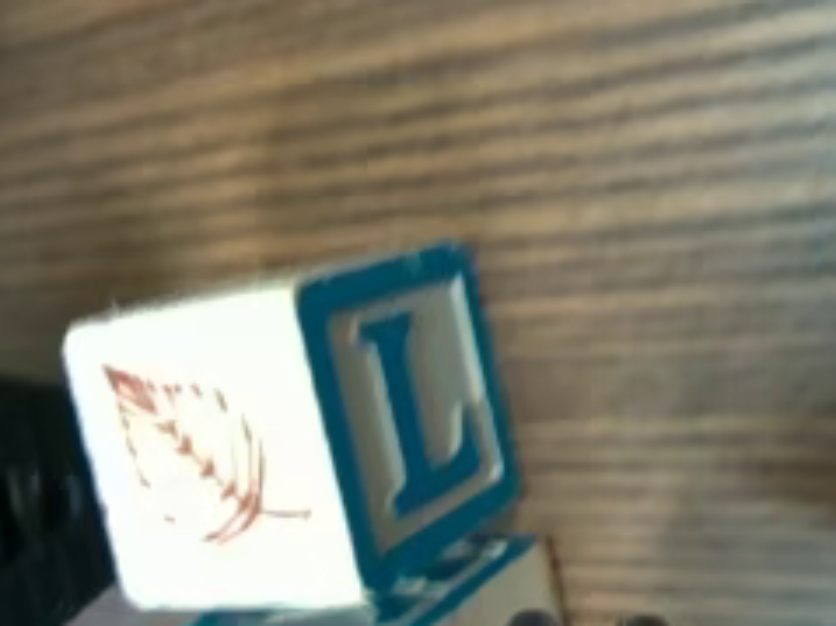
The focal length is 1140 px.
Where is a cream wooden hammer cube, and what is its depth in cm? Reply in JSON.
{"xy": [292, 403], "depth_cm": 10.1}
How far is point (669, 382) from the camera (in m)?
0.118
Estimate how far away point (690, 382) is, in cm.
11.7
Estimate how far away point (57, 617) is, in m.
0.129
